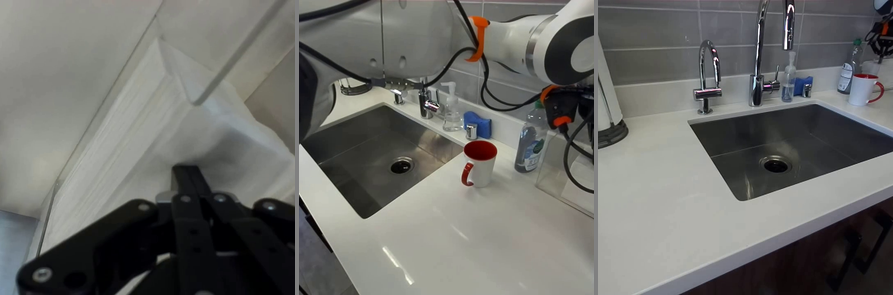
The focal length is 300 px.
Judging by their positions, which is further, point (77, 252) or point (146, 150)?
point (146, 150)

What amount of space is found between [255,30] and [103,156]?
0.155 meters

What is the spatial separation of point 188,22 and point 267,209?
0.169 metres

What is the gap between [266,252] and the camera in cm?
9.0

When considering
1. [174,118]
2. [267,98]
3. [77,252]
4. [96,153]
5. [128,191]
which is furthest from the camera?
[267,98]

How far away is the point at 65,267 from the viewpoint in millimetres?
87

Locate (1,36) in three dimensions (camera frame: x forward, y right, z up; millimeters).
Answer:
(232, -115, 88)

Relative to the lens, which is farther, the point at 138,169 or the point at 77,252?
the point at 138,169

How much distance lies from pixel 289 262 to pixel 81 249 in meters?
0.061

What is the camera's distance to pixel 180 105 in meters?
0.150

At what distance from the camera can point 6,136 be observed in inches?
11.21

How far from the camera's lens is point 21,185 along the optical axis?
322 millimetres

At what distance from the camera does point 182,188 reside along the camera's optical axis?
141 millimetres

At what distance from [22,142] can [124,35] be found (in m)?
0.143

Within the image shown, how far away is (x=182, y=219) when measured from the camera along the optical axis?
10.7cm

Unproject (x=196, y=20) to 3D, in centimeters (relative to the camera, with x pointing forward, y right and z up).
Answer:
(23.7, 3.8, 9.9)

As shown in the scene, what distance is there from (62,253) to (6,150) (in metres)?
0.233

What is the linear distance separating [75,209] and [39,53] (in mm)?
130

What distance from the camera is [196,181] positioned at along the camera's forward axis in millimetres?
148

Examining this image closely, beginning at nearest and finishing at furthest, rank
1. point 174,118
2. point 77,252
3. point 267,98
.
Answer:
point 77,252 < point 174,118 < point 267,98

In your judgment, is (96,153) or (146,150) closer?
(146,150)

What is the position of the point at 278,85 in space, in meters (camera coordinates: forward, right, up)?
(0.253, 0.107, 0.051)

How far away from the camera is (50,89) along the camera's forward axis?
0.260m
